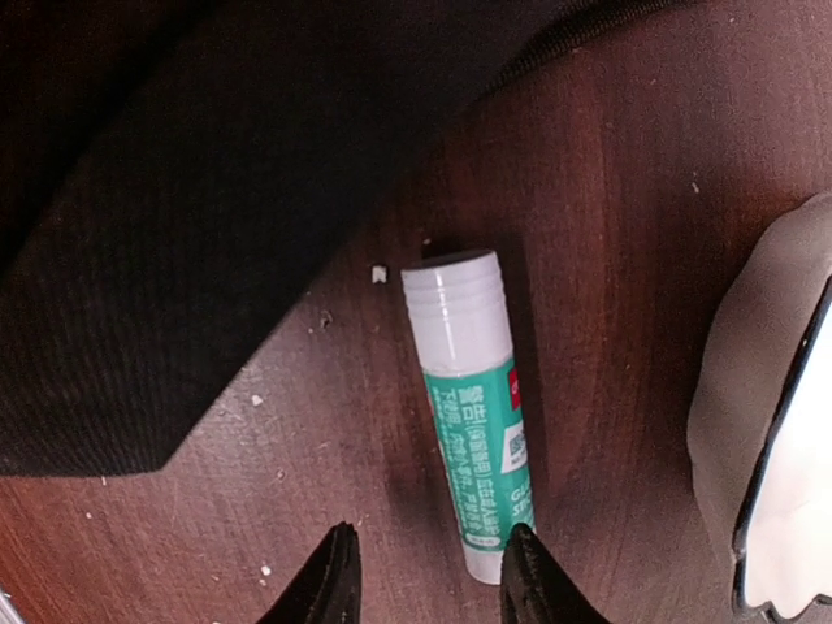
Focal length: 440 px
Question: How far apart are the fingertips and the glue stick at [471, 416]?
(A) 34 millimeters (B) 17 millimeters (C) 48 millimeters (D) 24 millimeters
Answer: A

